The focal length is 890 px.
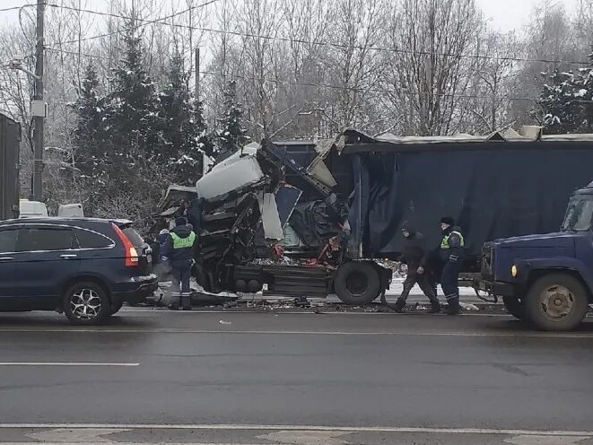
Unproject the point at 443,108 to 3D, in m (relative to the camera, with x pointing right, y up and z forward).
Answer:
(6.73, 5.23, 41.04)

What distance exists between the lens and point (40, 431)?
708cm

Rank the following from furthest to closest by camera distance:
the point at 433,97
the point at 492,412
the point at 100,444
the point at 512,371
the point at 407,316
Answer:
the point at 433,97
the point at 407,316
the point at 512,371
the point at 492,412
the point at 100,444

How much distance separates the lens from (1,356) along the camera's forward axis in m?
10.7

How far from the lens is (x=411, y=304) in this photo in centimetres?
1773

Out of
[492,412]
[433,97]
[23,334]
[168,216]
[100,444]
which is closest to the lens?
[100,444]

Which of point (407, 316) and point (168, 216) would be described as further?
point (168, 216)

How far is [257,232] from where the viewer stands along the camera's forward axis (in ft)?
60.0

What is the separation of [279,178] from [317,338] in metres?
6.30

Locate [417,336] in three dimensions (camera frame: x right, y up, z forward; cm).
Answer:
(176, -166, 1291)

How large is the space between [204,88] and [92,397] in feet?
135

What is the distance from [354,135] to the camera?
1793cm

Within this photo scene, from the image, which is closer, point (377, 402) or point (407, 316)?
point (377, 402)

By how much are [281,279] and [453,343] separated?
6.21 metres

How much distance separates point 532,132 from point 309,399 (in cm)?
1099

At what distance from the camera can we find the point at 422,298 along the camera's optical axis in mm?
18666

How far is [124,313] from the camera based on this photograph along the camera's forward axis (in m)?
15.9

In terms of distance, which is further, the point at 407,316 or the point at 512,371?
the point at 407,316

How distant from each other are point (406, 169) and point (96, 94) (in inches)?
1034

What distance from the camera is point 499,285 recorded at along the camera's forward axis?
13.9 m

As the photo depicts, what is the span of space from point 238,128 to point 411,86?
874 centimetres

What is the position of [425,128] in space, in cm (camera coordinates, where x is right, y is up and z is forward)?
(576, 418, 4001)

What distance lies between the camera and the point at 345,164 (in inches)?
719
